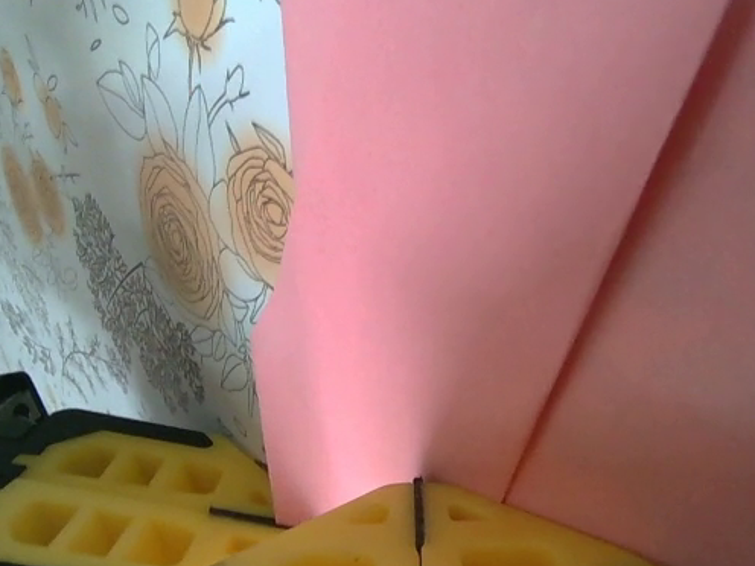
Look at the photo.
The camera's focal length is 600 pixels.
For the tool tip to get to the pink paper sheet @ <717, 435>, move it 28 millimetres to the right, 35 millimetres up and 25 millimetres back.
